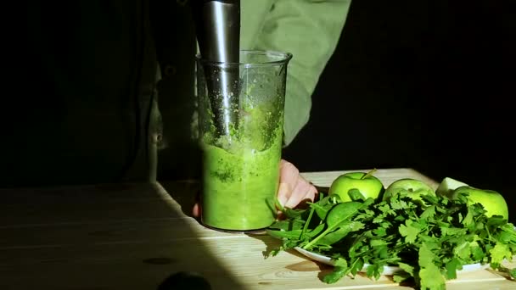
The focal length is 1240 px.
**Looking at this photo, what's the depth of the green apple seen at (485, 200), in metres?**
1.595 m.

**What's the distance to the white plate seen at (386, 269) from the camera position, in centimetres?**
147.7 cm.

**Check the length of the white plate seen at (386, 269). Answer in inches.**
9.2 in.

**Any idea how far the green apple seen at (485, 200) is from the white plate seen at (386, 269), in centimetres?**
19.8 cm.

